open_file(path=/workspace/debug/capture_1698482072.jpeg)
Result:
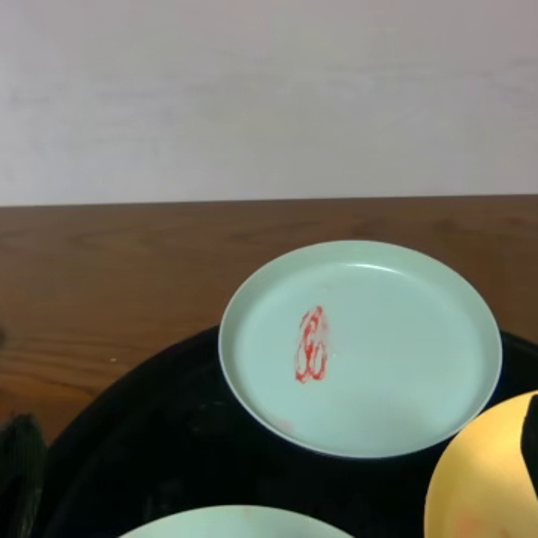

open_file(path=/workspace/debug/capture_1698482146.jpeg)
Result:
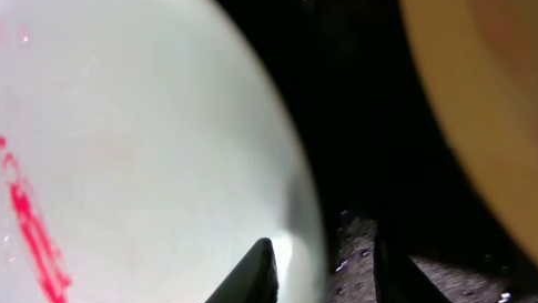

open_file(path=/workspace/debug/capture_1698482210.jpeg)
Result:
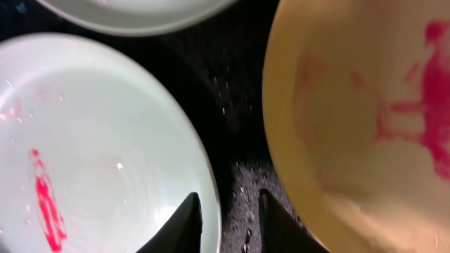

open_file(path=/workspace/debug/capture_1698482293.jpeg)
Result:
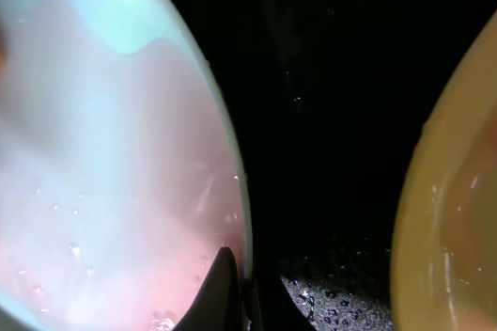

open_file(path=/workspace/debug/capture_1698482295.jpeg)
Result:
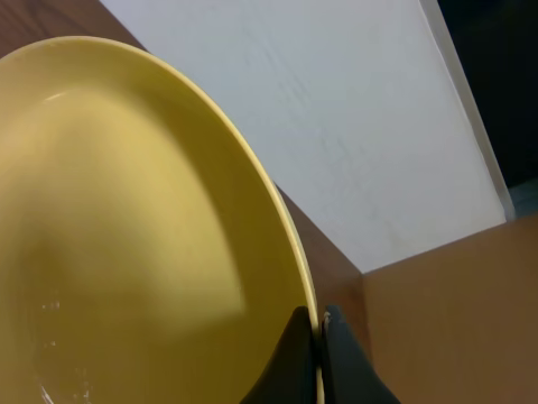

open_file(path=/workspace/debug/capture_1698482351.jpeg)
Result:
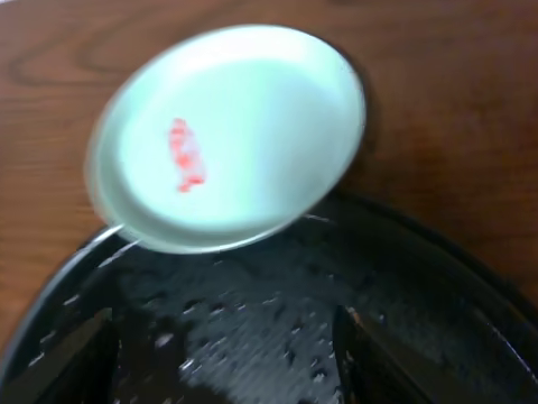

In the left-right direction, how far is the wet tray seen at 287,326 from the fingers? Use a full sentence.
Centering the tool tip on the wet tray seen at 287,326 calls for a sideways translation of 4.3 centimeters to the right.

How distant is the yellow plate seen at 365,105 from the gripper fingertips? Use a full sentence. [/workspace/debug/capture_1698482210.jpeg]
Distance from the claw tips to the yellow plate seen at 365,105 is estimated at 7.7 centimeters.

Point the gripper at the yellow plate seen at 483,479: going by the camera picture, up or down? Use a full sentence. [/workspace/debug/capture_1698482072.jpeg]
In the camera picture, the vertical way to aim at the yellow plate seen at 483,479 is down.

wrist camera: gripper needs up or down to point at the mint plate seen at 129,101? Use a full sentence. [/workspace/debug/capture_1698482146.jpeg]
From the wrist cam's viewpoint, getting the tool on the mint plate seen at 129,101 means going up.

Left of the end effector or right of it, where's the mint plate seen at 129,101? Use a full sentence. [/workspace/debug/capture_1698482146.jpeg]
With the gripper as reference, the mint plate seen at 129,101 sits to the left.

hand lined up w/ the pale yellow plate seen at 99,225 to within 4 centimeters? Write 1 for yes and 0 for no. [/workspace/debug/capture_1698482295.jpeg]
0

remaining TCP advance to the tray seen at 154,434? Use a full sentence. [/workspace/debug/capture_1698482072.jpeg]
The fingertips would draw level with the tray seen at 154,434 after a forward move of 16.5 centimeters.

